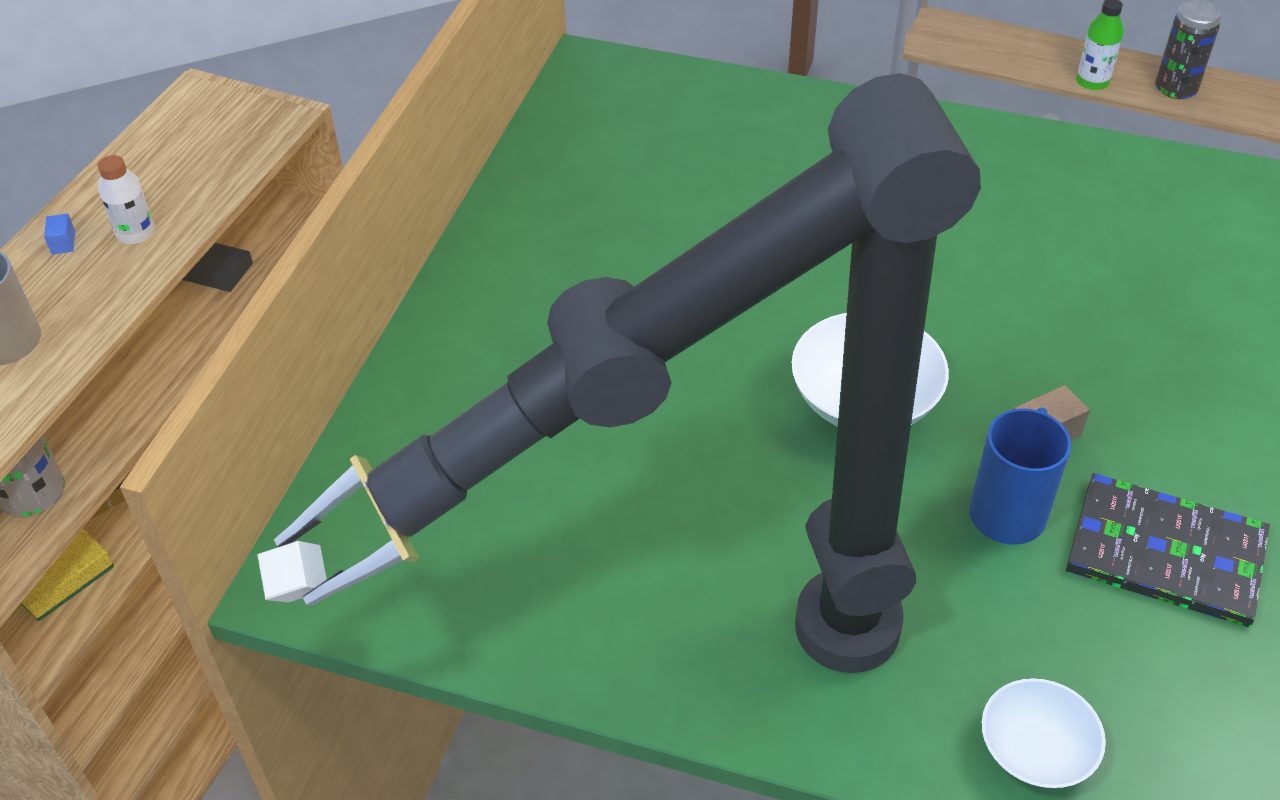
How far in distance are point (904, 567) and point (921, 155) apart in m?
0.452

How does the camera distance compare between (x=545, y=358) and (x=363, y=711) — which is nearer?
(x=545, y=358)

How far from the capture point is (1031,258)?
169.0 cm

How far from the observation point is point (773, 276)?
3.177ft

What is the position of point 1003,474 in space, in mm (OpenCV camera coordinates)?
(338, 69, 1355)

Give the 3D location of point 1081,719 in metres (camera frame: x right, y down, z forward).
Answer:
(0.387, 0.280, 1.275)

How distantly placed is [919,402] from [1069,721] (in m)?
0.380

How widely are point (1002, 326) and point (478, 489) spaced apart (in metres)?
0.609

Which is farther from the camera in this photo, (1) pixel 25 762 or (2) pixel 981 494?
(1) pixel 25 762

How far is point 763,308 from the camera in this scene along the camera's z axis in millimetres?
1641

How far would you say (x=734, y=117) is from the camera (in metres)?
1.872

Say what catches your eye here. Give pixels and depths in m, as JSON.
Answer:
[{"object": "cube", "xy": [291, 571], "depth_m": 1.080}, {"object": "mug", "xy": [1014, 489], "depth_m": 1.360}]

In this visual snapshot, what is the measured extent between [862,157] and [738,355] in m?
0.692

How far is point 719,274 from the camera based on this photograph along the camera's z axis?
0.976 m

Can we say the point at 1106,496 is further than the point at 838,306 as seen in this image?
No

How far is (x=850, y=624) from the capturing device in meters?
1.302

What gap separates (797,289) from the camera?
1.661m

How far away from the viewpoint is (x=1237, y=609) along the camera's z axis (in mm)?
1350
